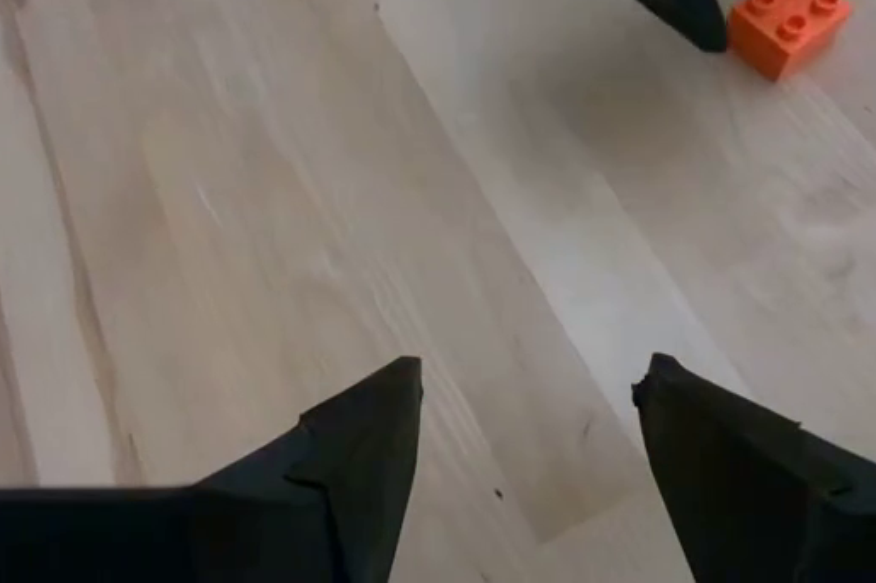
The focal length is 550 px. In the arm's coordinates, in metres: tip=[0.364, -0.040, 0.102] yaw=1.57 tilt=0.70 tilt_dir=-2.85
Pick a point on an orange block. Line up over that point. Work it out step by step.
Orange block: pixel (784, 22)
Where the gripper would land: (578, 412)
Offset right in the image ~ 0.089 m
Offset up in the image ~ 0.144 m
Image right, in the arm's axes = (cos(yaw), sin(yaw)) = (cos(1.57), sin(1.57)) = (0.001, 1.000)
Image up, in the arm's axes = (-sin(yaw), cos(yaw)) = (-1.000, 0.001)
Move = offset right * image right + offset up * image up = 0.089 * (0.001, 1.000) + 0.144 * (-1.000, 0.001) = (-0.144, 0.089) m
Goal = tip + move = (0.364, -0.040) + (-0.144, 0.089) = (0.220, 0.049) m
Distance to move = sqrt((-0.144)**2 + 0.089**2) = 0.169 m
Lined up to begin with (within 0.02 m)? 0.169 >= 0.02, so no
